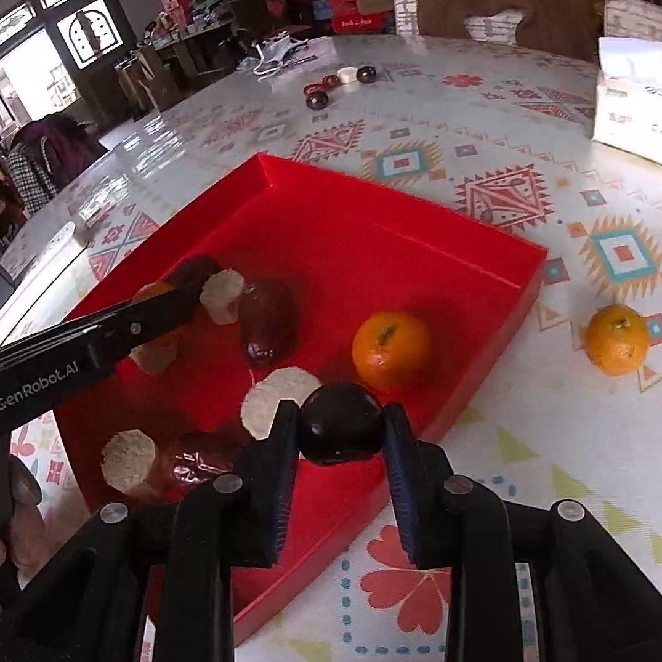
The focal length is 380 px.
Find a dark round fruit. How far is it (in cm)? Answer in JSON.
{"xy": [342, 427], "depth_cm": 10.9}
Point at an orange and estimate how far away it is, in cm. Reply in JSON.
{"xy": [616, 335], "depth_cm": 12.9}
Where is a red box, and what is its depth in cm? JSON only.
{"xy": [356, 249], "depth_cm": 23.0}
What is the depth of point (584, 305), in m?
0.170
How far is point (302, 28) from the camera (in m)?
2.596
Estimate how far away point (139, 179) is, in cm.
42.3
